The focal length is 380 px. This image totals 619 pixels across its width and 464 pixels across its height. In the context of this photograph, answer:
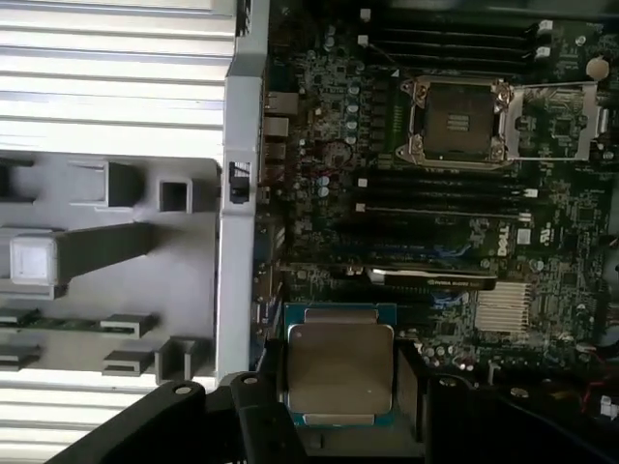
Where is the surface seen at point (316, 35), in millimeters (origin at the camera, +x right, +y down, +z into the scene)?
(5, -170, 320)

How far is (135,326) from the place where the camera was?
0.339 metres

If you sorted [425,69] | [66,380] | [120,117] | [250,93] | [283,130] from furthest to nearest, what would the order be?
[66,380], [120,117], [425,69], [283,130], [250,93]

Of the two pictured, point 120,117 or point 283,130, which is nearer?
point 283,130

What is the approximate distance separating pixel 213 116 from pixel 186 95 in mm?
31

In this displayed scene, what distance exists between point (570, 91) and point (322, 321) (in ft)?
1.041

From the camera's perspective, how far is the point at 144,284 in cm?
35.9

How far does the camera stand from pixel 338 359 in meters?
0.155

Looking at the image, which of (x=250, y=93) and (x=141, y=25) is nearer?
(x=250, y=93)

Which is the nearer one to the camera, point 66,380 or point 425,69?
point 425,69

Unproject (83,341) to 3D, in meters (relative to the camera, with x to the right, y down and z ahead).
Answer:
(-0.218, 0.101, 0.365)

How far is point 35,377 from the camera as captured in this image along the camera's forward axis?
14.84 inches

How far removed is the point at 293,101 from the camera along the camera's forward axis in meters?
0.297

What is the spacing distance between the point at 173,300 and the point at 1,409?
0.701 feet

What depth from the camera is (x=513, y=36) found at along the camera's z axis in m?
0.319

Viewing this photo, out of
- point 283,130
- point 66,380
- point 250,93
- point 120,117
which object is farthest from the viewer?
point 66,380

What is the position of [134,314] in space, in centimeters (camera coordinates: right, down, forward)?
(-16.6, 7.4, 36.0)

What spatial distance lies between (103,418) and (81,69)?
33.8 centimetres

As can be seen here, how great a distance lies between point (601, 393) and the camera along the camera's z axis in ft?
1.014

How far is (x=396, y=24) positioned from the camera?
12.52 inches

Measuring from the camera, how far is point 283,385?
0.148m

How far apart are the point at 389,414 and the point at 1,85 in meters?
0.426

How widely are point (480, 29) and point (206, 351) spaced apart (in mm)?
376
